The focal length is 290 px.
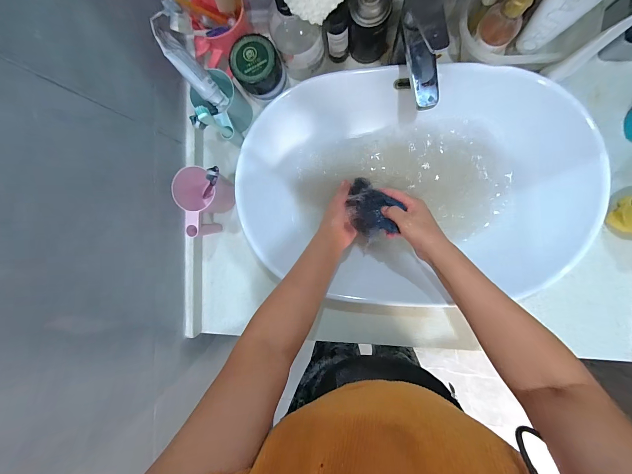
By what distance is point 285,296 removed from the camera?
1.292ft

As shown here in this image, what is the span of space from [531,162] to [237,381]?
1.847 ft

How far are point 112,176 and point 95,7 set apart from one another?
203mm

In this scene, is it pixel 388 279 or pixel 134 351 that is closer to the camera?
pixel 134 351

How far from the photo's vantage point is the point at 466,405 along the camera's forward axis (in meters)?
1.295

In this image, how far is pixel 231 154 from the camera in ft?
1.867

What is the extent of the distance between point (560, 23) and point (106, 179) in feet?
2.106

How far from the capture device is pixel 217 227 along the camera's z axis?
579 mm

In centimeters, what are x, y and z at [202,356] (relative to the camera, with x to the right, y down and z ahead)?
(-23.1, 24.5, 58.6)

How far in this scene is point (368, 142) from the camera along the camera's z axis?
0.565m

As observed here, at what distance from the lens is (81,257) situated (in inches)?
13.38

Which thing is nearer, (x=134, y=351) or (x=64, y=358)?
(x=64, y=358)

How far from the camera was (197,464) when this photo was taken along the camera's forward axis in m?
0.215

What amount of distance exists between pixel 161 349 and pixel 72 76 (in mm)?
403

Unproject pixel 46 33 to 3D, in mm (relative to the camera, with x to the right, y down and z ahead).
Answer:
(-281, -212, 299)

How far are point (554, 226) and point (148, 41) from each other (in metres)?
0.717

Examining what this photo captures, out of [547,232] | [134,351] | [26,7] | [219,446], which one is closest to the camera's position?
[219,446]

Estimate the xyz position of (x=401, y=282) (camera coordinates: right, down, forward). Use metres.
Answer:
(0.159, 0.085, 0.534)

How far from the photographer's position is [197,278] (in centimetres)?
57.0

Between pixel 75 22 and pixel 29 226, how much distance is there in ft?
0.785

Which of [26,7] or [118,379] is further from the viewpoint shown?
[118,379]

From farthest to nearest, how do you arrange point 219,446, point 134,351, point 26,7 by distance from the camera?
point 134,351, point 26,7, point 219,446

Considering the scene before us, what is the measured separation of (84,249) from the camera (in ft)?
1.126
